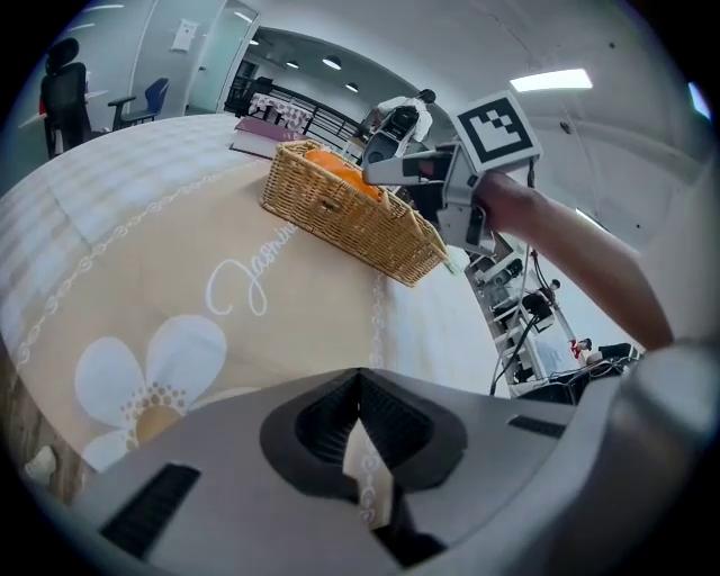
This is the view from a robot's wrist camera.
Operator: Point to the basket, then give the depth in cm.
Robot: (338, 218), 22.5 cm
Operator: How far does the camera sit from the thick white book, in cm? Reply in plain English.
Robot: I'd need a view that shows the thick white book, and this one doesn't.
